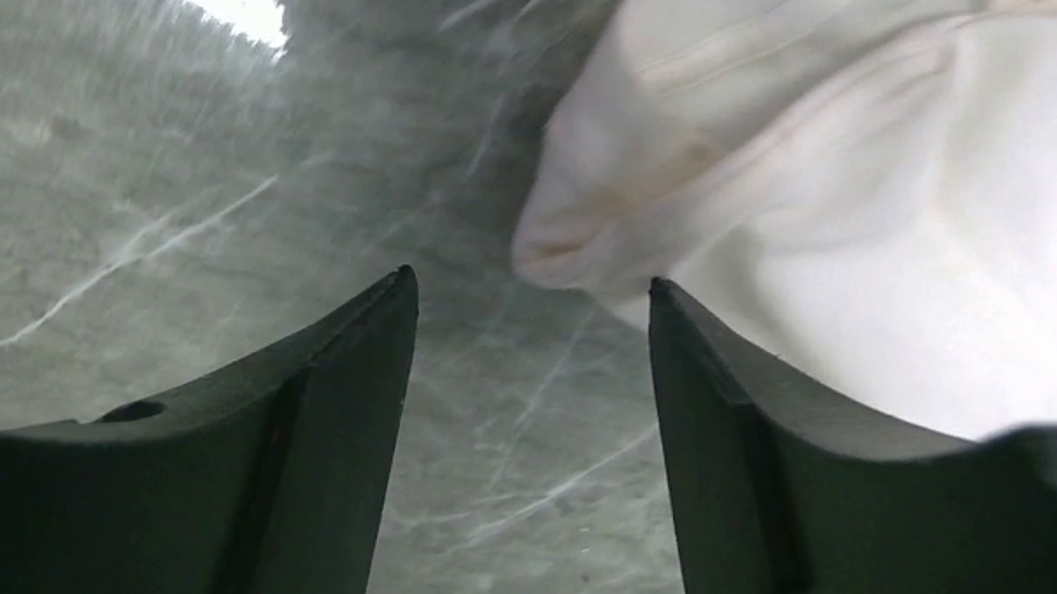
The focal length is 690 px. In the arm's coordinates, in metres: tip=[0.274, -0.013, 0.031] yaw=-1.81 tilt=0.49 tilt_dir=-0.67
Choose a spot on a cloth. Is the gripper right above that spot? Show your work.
Cloth: at (847, 125)
Where the gripper would land: (518, 251)
Gap right in the picture ≈ 0.074 m
Gap up in the picture ≈ 0.031 m
Picture right, in the arm's axes = (cos(yaw), sin(yaw)) = (cos(-1.81), sin(-1.81)) = (-0.237, -0.972)
Picture up, in the arm's axes = (-sin(yaw), cos(yaw)) = (0.972, -0.237)
Move = gap right × picture right + gap up × picture up = 0.074 × (-0.237, -0.972) + 0.031 × (0.972, -0.237) = (0.013, -0.079) m
Target = tip + move = (0.274, -0.013) + (0.013, -0.079) = (0.287, -0.092) m
Length of the move = √(0.013² + (-0.079)²) = 0.080 m
Lined up (within 0.02 m)? 0.080 ≥ 0.02, so no
